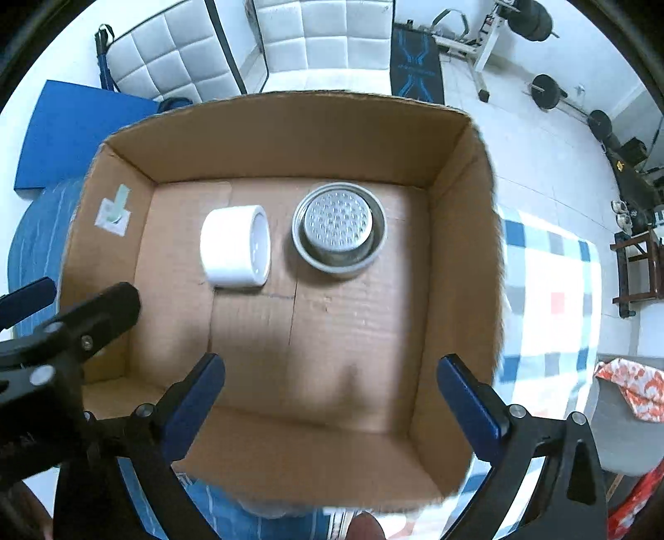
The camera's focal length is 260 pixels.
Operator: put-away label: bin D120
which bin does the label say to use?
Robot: bin D120
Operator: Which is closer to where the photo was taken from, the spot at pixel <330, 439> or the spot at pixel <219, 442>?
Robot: spot at pixel <219, 442>
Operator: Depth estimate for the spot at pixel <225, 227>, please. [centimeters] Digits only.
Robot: 16.7
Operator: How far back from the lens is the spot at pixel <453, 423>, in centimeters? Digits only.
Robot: 12.8
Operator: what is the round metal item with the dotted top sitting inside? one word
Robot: box
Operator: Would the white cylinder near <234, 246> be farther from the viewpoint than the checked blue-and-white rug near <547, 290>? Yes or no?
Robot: no
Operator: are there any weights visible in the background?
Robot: Yes, there are dark weight plates at the top right.
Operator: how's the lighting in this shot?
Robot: bright and fairly even
